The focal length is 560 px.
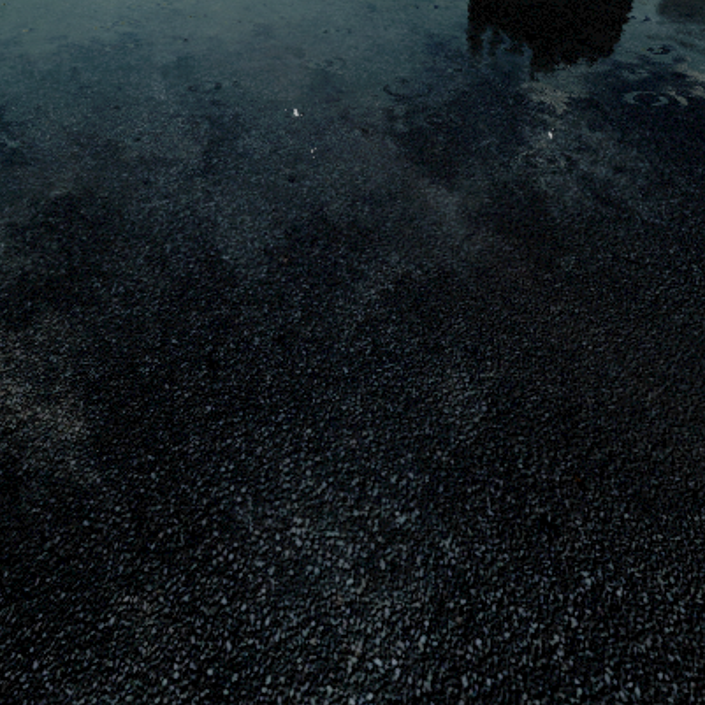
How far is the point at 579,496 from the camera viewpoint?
1305mm

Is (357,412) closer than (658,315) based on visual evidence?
Yes

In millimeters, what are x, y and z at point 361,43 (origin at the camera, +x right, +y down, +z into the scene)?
(61, -2266, 3965)

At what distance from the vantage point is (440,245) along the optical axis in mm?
2043

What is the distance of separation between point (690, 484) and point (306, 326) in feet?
3.49

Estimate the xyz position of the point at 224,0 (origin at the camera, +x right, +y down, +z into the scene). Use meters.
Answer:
(-1.23, -3.36, 5.11)

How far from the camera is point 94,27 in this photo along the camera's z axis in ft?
14.7

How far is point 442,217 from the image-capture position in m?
2.18

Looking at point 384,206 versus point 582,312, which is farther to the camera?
point 384,206

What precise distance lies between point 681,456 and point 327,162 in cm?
185

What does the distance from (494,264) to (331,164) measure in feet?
3.30

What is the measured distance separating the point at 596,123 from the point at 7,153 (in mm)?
2961

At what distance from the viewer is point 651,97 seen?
3.06 m

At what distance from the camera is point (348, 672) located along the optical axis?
1054 mm

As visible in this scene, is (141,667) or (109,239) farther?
(109,239)

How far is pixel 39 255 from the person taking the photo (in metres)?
2.03

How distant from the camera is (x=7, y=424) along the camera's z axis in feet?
4.81

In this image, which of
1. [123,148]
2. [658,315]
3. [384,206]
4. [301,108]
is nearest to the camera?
[658,315]

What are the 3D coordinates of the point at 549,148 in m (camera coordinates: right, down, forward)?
(0.92, -0.97, 2.62)

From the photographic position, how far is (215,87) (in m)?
3.34

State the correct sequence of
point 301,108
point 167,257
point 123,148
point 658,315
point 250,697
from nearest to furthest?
point 250,697
point 658,315
point 167,257
point 123,148
point 301,108

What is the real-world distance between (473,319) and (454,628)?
912 millimetres

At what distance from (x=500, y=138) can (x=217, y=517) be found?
227 cm
